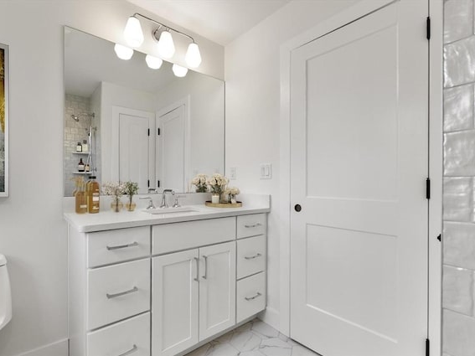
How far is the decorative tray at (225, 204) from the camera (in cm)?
203.9
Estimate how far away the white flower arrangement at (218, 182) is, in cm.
214.5
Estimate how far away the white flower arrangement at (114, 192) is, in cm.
174.2
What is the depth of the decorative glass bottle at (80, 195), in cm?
157.0
